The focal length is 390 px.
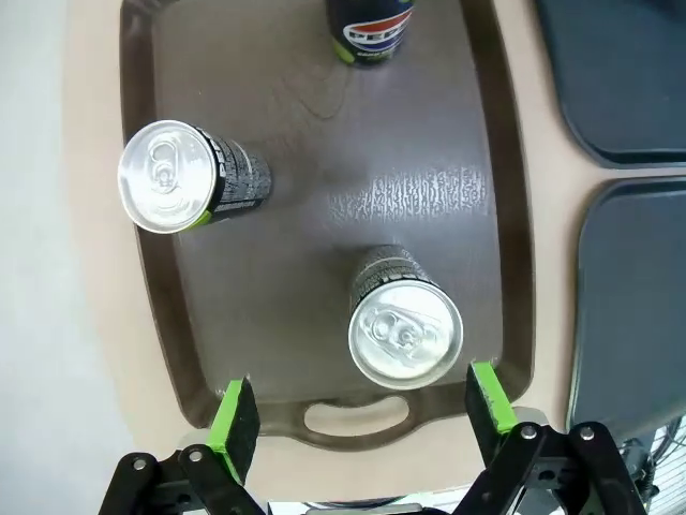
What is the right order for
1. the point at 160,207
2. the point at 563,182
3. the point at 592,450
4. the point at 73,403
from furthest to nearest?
the point at 73,403 > the point at 563,182 > the point at 160,207 > the point at 592,450

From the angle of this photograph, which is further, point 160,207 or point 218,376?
point 218,376

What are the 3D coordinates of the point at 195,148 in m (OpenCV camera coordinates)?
(-0.066, -0.051, 0.161)

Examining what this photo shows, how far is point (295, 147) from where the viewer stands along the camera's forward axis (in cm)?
27.2

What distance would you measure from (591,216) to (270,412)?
1.041 ft

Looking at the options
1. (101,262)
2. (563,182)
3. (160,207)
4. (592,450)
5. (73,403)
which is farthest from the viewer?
(73,403)

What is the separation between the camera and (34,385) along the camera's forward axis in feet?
1.117

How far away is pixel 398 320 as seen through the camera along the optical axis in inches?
6.60

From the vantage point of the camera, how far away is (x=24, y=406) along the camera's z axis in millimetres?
354

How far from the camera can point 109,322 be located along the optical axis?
1.015ft

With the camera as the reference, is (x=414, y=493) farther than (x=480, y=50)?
Yes

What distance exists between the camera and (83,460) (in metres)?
0.358

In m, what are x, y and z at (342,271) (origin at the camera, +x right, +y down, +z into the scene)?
(0.000, 0.007, 0.288)

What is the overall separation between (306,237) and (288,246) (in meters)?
0.014

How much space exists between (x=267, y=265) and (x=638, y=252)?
1.064 ft

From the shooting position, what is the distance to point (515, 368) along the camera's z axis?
29.2 centimetres

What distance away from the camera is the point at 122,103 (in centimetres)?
24.7

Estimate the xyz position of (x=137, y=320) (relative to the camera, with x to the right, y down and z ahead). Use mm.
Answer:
(-180, 50, 307)

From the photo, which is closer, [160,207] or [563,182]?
[160,207]

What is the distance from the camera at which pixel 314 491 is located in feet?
1.125

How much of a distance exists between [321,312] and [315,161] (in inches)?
4.45

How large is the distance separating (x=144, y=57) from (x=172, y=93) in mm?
43

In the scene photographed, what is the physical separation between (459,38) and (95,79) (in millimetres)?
306
